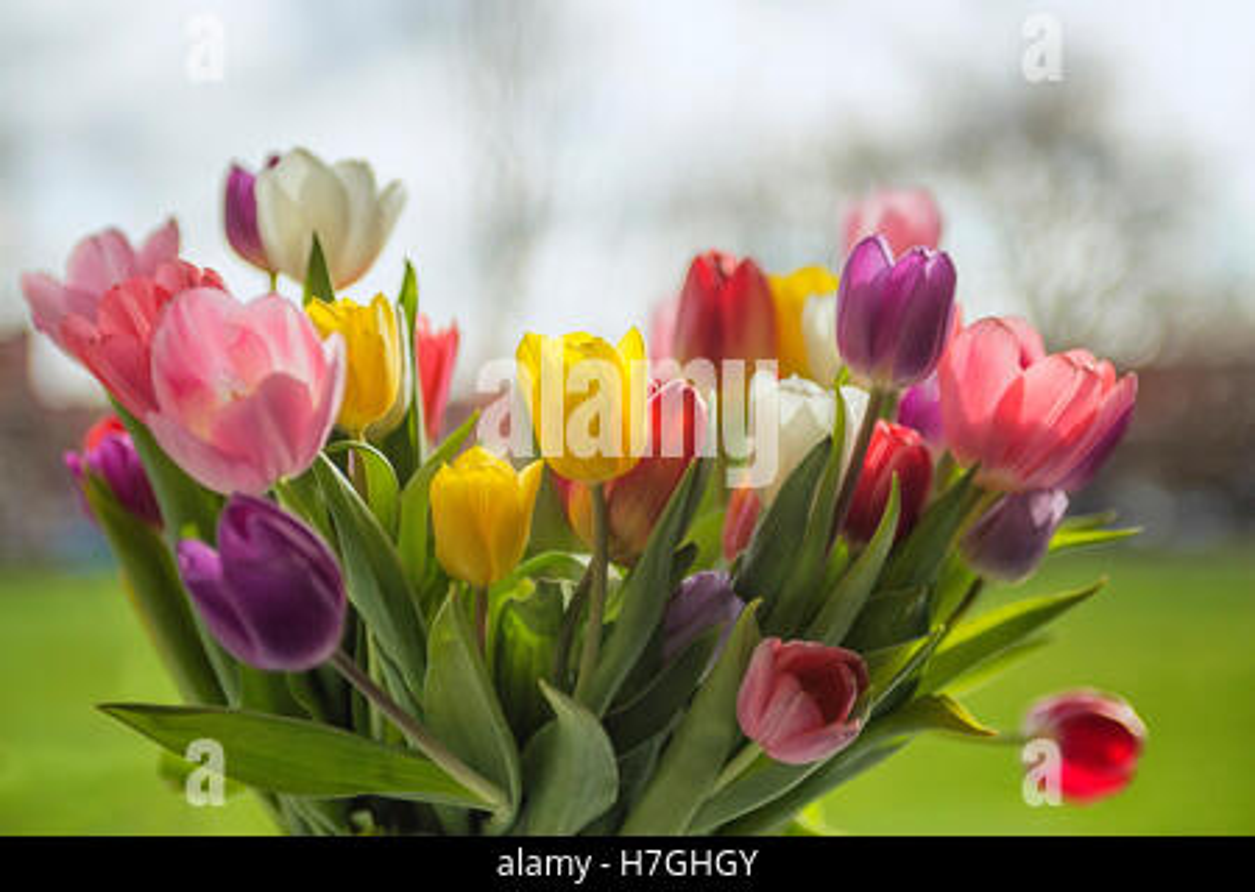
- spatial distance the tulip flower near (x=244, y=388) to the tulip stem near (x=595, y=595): 5.2 inches
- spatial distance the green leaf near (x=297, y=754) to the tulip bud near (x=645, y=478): 5.8 inches
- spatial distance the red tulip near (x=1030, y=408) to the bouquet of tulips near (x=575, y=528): 6.3 inches
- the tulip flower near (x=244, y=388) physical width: 2.5 inches
